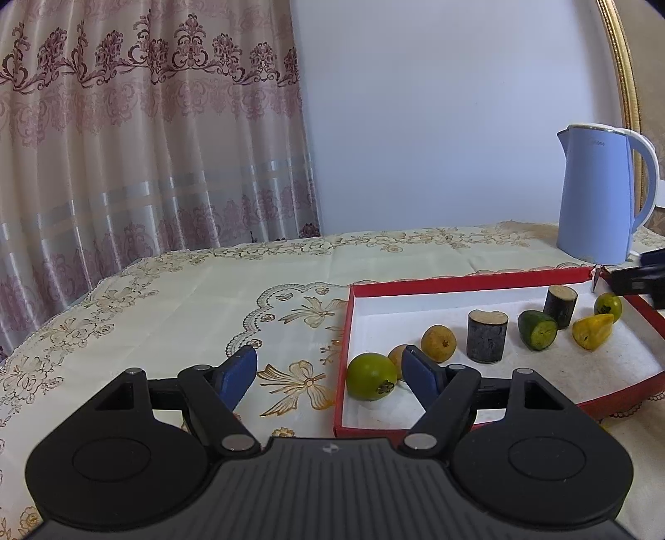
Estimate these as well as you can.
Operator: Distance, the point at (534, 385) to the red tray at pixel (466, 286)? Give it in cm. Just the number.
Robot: 24.6
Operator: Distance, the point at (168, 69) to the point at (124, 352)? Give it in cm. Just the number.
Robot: 90.3
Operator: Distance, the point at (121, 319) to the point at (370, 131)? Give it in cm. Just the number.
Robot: 108.9
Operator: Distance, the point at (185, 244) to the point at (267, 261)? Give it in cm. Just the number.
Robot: 54.9
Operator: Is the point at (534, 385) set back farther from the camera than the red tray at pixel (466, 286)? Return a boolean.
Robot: False
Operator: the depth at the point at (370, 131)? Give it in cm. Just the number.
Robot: 112.9
